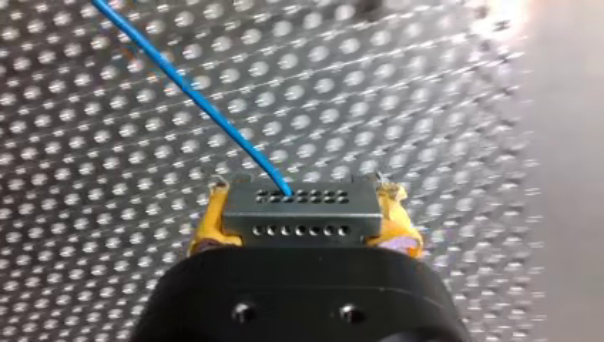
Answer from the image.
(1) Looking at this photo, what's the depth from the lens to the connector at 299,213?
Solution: 114 millimeters or so.
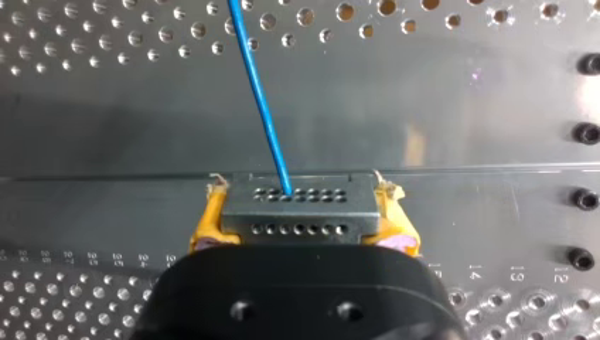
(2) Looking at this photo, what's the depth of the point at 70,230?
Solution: 287 millimeters or so.
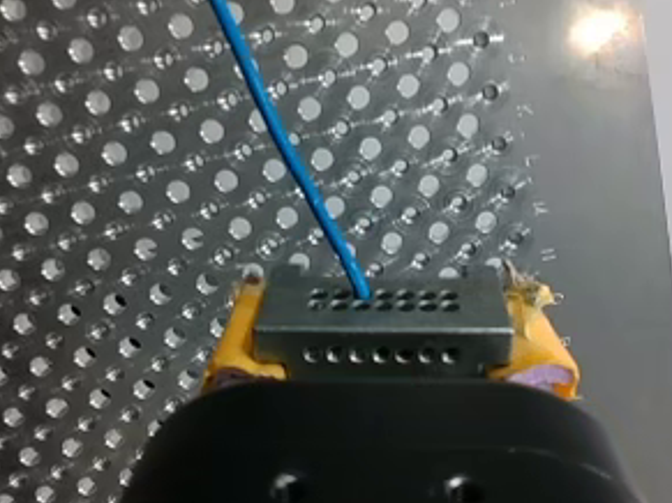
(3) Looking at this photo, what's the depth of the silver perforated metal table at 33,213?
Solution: 291 millimeters or so.
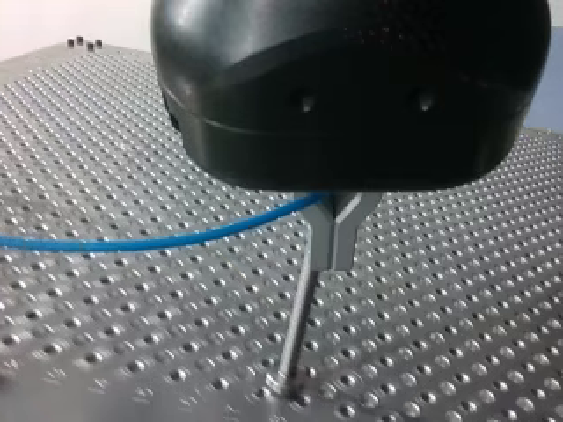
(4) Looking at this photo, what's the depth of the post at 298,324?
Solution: 238 millimeters or so.
